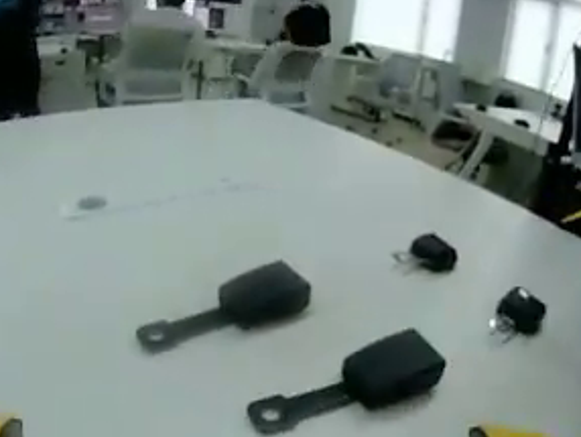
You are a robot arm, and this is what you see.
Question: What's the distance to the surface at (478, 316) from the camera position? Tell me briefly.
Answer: It's about 1.4 feet away.

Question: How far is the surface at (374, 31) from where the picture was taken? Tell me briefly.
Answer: Close to 14.3 feet.

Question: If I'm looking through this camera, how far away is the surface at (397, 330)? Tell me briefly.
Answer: Approximately 1.2 feet.

